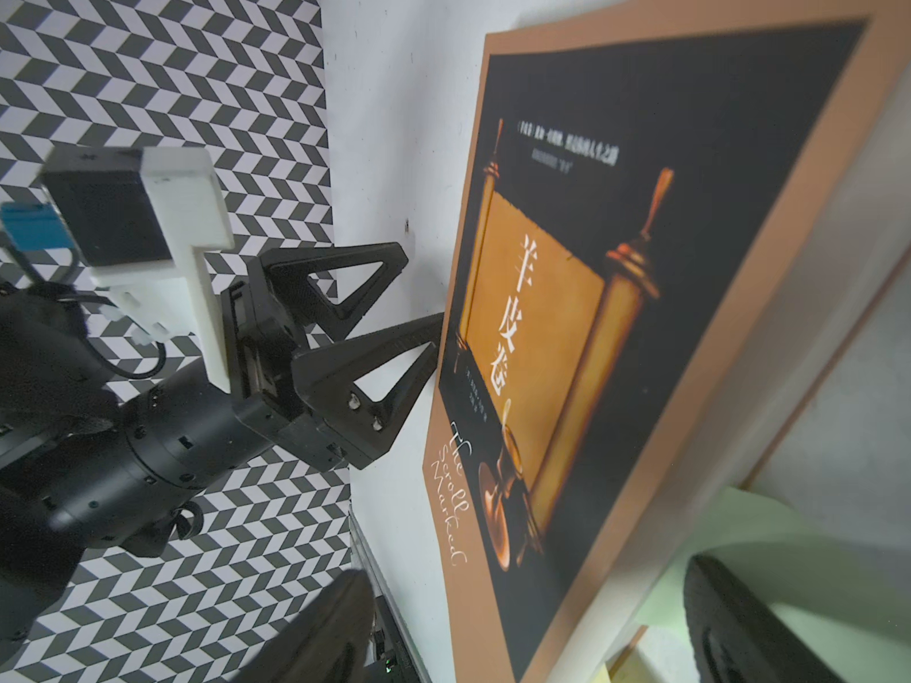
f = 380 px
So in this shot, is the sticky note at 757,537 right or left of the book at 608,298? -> Right
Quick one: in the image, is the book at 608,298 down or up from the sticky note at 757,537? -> Up
